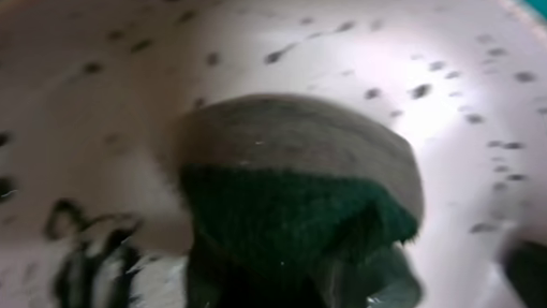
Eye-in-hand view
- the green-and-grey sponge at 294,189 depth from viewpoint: 4 in.
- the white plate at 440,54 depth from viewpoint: 3 in.
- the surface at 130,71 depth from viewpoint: 3 in.
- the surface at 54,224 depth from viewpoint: 3 in.
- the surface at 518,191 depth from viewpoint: 4 in.
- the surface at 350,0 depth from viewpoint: 3 in.
